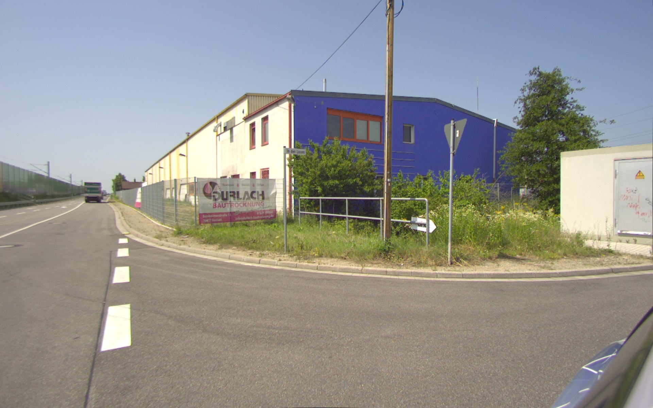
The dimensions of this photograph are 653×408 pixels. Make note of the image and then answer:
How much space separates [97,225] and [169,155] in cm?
4125

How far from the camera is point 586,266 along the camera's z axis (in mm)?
7209

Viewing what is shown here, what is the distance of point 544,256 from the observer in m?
8.08

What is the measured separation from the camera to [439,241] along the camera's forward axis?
29.4 feet

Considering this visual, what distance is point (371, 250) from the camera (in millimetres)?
8119

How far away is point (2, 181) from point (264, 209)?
60720 mm

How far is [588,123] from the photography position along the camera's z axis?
22.2m

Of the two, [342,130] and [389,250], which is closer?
[389,250]

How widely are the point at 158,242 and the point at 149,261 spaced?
3.32 m

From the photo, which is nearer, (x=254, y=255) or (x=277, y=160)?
(x=254, y=255)

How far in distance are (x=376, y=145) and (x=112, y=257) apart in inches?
599

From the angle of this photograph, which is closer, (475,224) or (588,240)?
(475,224)

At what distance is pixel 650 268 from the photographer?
7364 mm

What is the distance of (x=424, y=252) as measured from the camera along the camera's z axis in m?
7.73

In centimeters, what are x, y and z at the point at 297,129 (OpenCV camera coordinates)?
(-126, -352, 1738)

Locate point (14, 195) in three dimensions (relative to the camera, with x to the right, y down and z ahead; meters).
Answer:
(-47.01, -0.72, 51.58)

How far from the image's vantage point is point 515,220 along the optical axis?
9558 mm

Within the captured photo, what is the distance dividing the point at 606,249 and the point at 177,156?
49589 mm

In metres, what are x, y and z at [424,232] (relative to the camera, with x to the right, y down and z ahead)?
(2.75, 0.83, 9.01)

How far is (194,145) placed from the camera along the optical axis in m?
38.9

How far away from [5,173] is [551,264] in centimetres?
7380

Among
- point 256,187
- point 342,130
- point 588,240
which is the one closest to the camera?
point 588,240

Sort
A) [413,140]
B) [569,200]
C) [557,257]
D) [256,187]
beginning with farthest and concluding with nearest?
[413,140] → [256,187] → [569,200] → [557,257]
